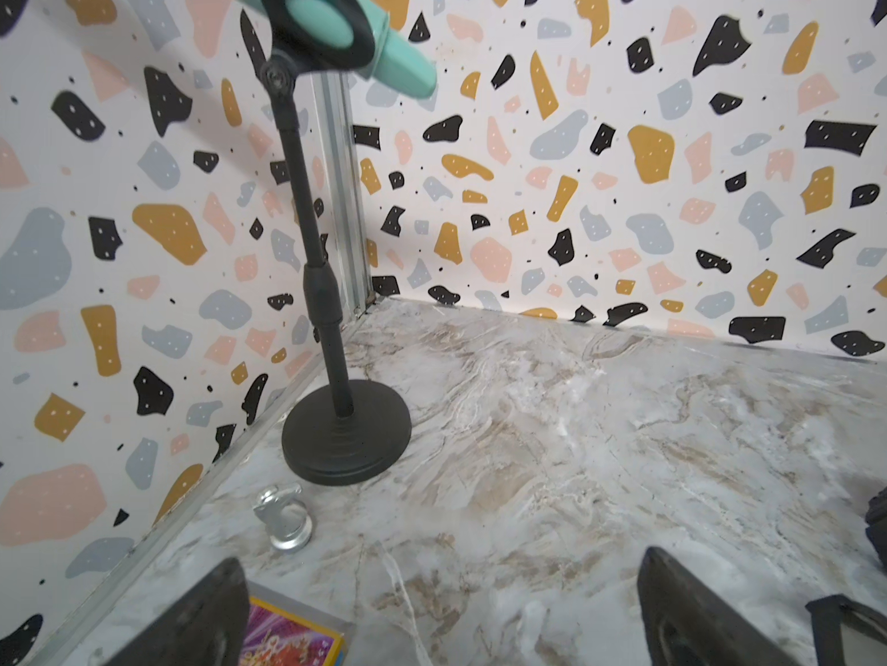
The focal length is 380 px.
In the tool frame, the colourful card at (290, 648) is offset from the fingertips by 80 mm left, 144 mm down and 60 mm forward.
Distance from the fingertips to the black stand at (346, 440): 243 mm.
